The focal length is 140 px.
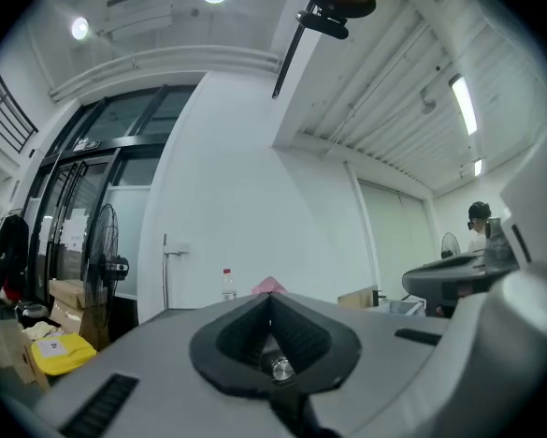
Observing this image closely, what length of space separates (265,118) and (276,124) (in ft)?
1.532

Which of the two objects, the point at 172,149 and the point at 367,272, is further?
the point at 367,272

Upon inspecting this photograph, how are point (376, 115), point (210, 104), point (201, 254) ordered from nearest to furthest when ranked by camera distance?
point (201, 254) → point (376, 115) → point (210, 104)

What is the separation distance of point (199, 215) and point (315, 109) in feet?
5.329

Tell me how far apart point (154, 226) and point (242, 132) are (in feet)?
4.381

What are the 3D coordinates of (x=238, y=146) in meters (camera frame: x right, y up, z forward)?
(-0.362, 0.774, 1.376)

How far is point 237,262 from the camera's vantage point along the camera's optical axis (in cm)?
102.9

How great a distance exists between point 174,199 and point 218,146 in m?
0.707

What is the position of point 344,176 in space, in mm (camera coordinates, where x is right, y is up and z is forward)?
(959, 573, 1759)

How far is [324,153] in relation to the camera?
167.9cm

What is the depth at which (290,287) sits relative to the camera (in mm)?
1086

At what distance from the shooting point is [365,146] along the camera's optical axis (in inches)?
70.95

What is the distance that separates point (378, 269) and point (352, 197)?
3.076 feet

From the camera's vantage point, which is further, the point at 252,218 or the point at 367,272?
the point at 367,272

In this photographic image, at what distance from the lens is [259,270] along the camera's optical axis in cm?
106.0

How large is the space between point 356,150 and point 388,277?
195.0 centimetres

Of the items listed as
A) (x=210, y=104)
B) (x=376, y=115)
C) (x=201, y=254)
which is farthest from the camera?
(x=210, y=104)

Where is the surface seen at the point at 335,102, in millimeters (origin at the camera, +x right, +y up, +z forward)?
(680, 1261, 1213)

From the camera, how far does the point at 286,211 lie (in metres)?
1.298

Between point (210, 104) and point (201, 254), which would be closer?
point (201, 254)

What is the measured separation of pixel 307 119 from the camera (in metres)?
1.446

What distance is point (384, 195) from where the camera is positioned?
7.449 feet

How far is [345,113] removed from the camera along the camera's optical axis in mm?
1340
